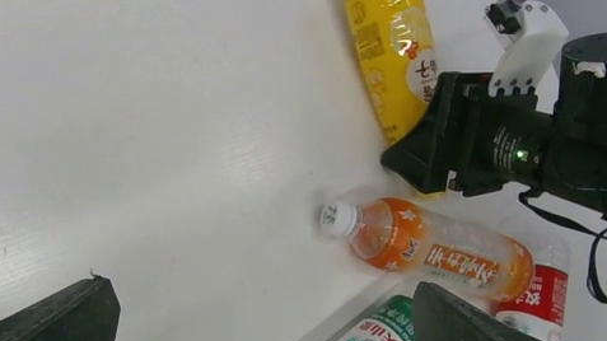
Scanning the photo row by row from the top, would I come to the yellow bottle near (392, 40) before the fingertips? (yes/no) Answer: yes
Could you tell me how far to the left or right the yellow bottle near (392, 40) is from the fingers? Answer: right 9.8 cm
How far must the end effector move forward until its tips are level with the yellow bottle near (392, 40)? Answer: about 34.6 cm
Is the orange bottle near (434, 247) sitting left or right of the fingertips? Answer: right
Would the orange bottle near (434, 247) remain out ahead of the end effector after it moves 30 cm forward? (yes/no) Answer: no
